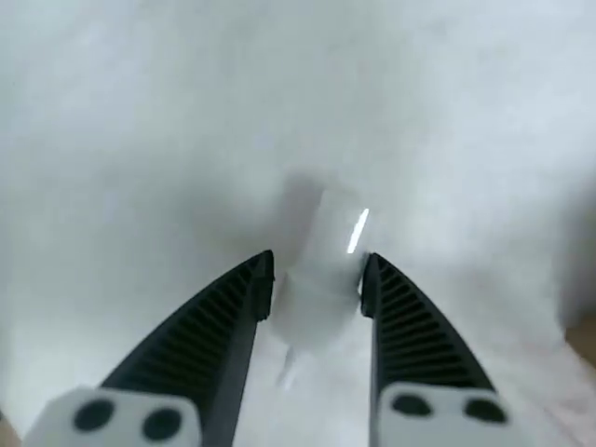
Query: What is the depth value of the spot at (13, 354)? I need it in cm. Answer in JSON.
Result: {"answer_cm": 13.1}
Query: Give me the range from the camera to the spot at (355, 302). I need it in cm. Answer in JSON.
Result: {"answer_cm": 12.6}
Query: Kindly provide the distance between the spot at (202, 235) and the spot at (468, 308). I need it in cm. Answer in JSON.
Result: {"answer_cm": 8.1}
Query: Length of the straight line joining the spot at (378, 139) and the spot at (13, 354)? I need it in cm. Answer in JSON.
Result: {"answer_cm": 13.0}
